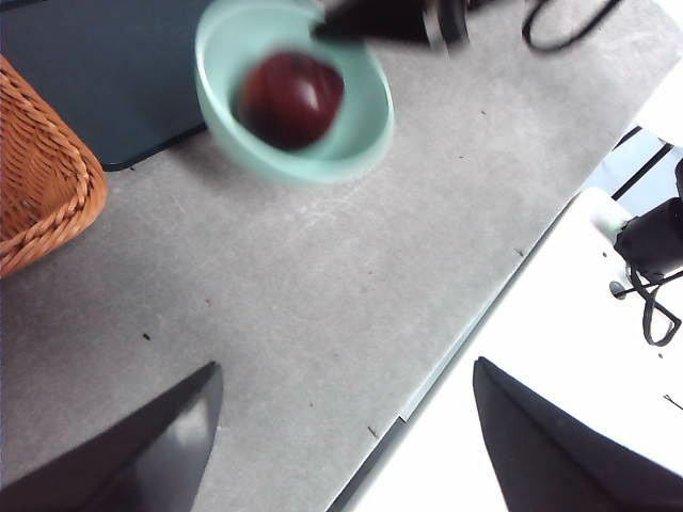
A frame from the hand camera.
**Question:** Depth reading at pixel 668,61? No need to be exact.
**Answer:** Around 28 inches.

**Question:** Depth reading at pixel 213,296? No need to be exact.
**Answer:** Around 13 inches.

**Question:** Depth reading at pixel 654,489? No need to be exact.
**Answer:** Around 3 inches.

